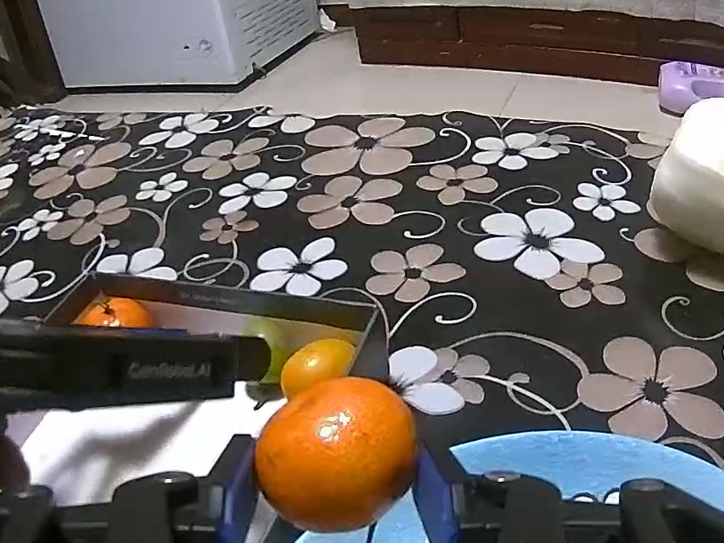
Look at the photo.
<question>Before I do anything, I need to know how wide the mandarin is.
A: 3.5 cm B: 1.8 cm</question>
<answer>A: 3.5 cm</answer>
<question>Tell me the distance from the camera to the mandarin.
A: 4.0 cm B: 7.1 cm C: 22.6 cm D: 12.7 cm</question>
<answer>D: 12.7 cm</answer>
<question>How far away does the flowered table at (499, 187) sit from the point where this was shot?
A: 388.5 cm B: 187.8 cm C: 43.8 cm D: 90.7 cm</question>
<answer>C: 43.8 cm</answer>
